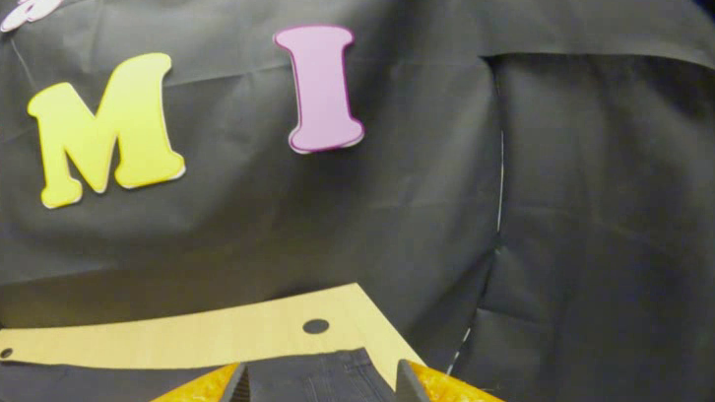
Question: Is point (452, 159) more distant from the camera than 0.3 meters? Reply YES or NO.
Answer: YES

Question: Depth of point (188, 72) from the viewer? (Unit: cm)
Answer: It's 49.8 centimeters away.

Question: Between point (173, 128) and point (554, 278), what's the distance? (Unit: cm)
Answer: Looks like 90.6 centimeters.

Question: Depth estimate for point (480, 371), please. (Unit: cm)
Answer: Somewhere near 81.0 centimeters.

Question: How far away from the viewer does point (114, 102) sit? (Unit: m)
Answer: The camera is 0.452 meters from point (114, 102).

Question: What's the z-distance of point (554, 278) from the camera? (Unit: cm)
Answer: It's about 63.9 centimeters away.

